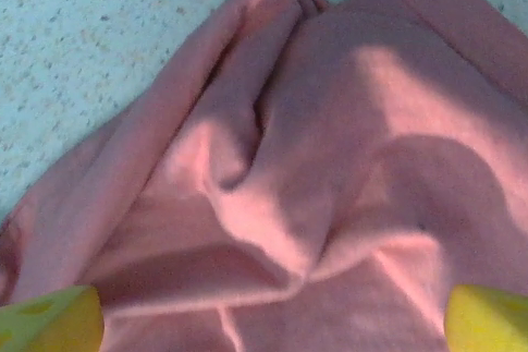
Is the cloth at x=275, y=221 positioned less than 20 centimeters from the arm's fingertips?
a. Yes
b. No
a. Yes
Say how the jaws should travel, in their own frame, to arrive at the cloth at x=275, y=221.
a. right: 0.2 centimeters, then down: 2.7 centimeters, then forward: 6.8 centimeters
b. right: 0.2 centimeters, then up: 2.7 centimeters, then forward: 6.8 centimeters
a. right: 0.2 centimeters, then down: 2.7 centimeters, then forward: 6.8 centimeters
